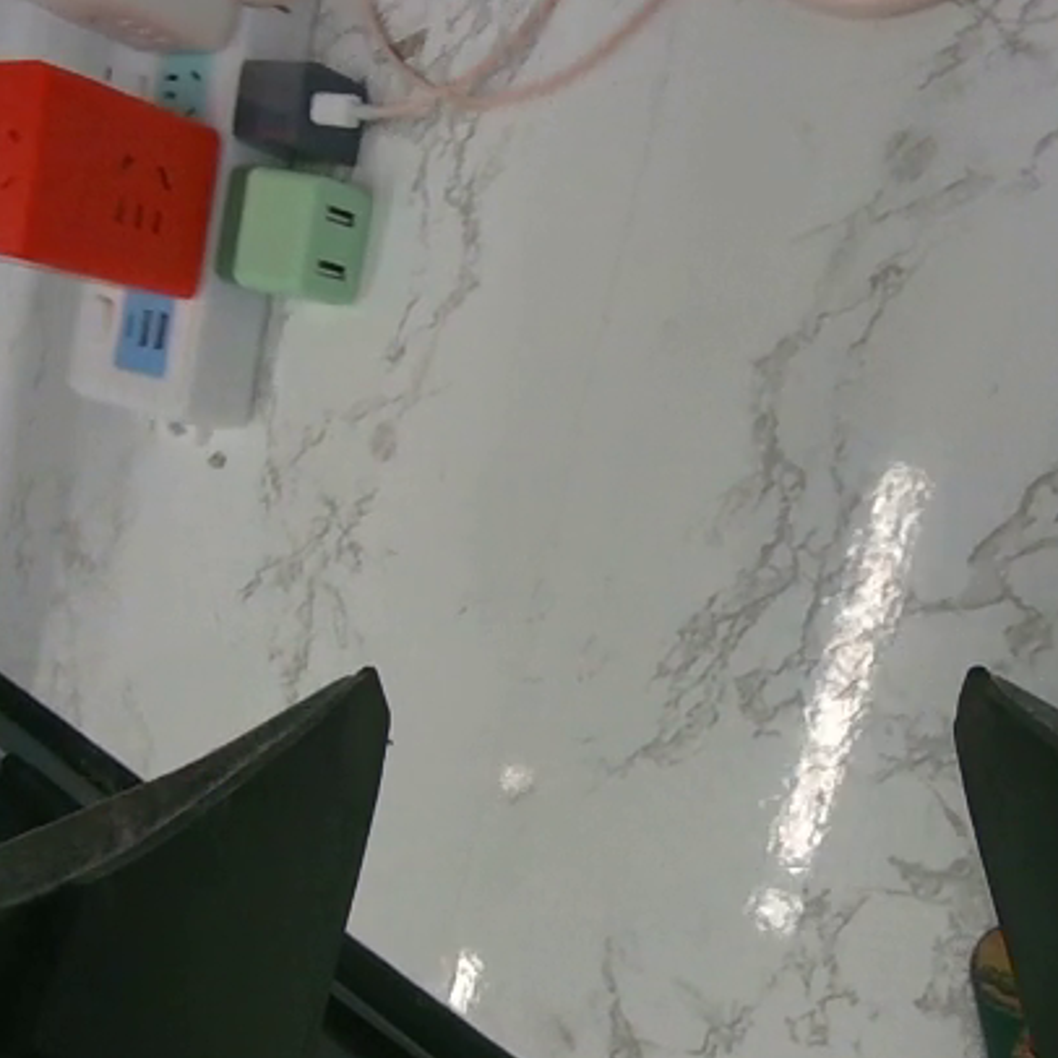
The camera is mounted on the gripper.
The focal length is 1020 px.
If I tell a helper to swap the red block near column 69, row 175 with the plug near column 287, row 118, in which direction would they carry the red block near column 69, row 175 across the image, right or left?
Right.
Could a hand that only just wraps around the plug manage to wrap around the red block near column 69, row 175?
No.
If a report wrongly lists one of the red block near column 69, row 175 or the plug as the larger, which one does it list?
The plug.
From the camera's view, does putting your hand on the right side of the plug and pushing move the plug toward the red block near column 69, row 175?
Yes.
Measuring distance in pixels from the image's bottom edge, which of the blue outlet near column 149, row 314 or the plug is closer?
The blue outlet.
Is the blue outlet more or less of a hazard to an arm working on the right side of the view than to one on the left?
Less.
